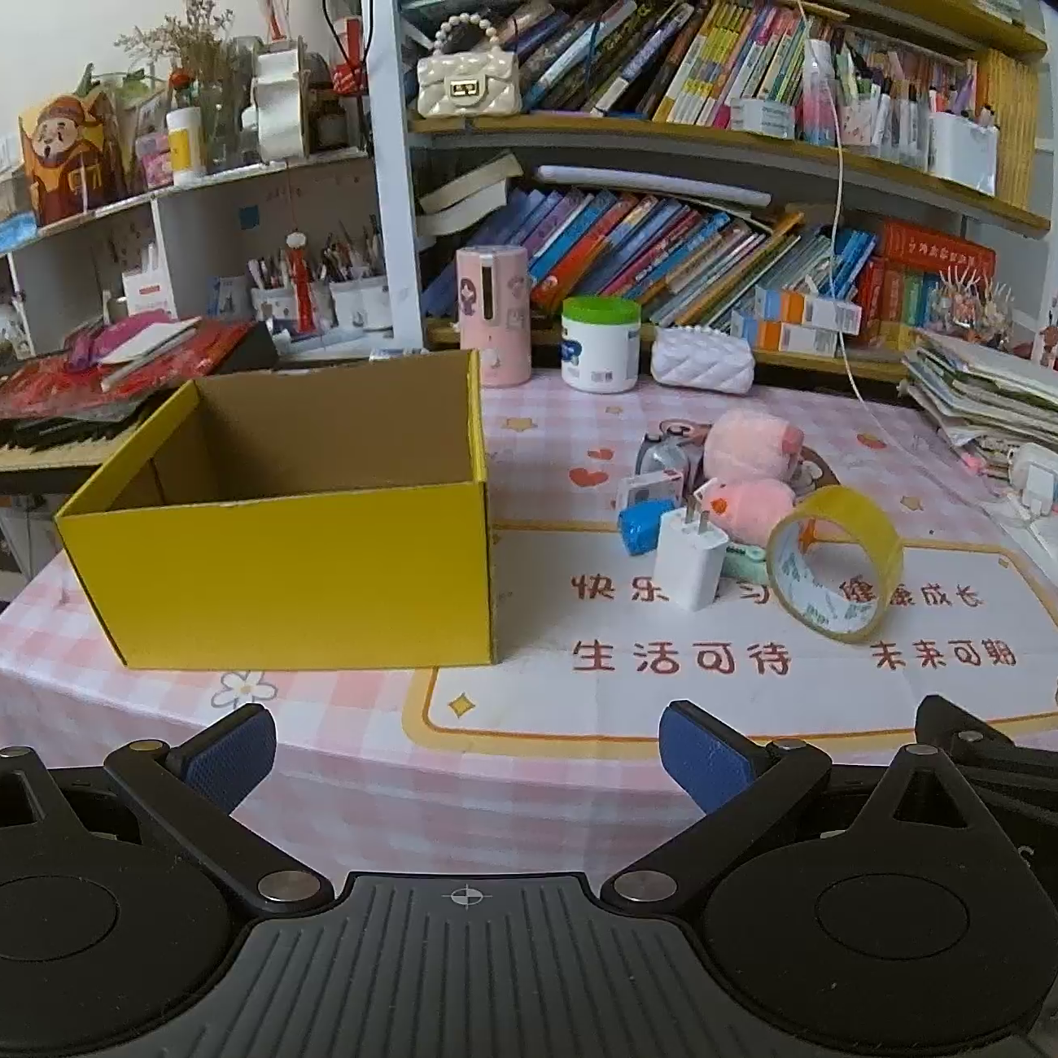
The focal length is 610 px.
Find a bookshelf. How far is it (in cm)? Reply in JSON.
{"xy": [712, 139], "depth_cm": 56.2}
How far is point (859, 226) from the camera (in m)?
0.672
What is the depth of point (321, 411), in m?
0.463
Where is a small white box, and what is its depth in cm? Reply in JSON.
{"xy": [647, 491], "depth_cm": 44.3}
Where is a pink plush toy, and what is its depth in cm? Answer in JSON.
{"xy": [753, 448], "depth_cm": 42.4}
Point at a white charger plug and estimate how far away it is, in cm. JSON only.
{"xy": [692, 558], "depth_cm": 35.0}
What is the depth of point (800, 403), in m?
0.651
